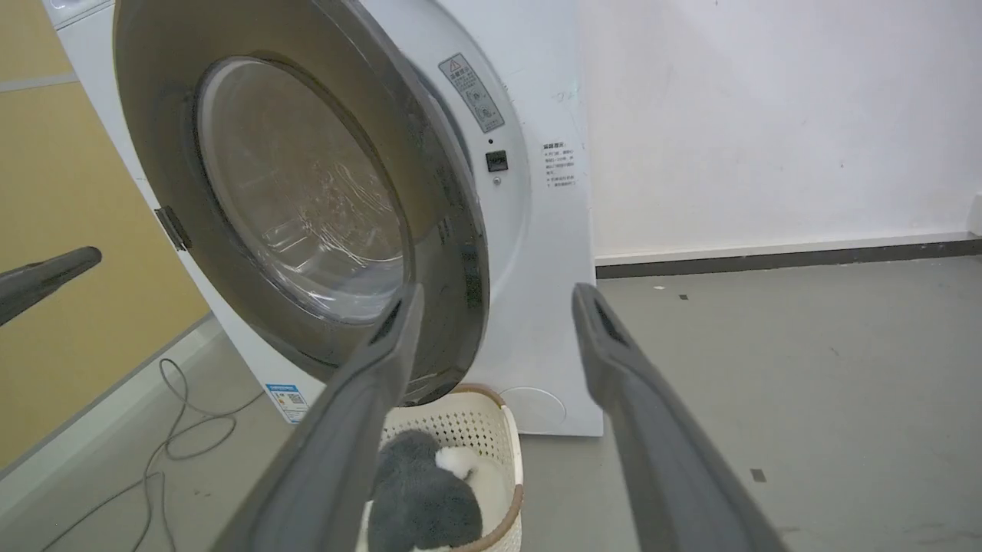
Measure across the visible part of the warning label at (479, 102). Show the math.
Real size ~ 8.1 cm
Opposite edges: (449, 58), (496, 127)
Size in pixels = sqrt((496 - 449)**2 + (127 - 58)**2) = 83 px
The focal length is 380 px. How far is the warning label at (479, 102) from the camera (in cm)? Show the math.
Distance = focal length * real size / size in pixels = 380 * 8.1 / 83 = 37.1 cm
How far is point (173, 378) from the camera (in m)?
1.036
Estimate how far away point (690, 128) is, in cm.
81.6
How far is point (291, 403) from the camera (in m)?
0.711
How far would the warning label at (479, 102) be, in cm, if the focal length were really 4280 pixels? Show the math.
Distance = focal length * real size / size in pixels = 4280 * 8.1 / 83 = 417.7 cm
